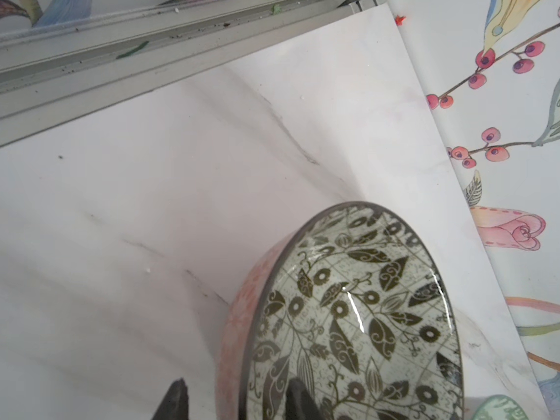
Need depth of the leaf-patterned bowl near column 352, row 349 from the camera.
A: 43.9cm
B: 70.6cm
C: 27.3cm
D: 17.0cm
D
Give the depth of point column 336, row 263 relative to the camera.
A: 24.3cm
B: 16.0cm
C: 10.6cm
B
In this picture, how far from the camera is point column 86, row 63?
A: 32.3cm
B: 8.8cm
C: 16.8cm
C
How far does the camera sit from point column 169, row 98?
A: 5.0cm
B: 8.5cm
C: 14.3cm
C
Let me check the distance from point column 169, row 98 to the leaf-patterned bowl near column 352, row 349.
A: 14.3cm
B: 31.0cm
A
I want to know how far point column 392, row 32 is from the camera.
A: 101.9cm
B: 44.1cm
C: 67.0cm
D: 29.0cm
D
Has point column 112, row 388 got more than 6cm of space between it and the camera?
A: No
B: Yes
B
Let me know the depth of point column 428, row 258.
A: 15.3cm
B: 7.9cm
A
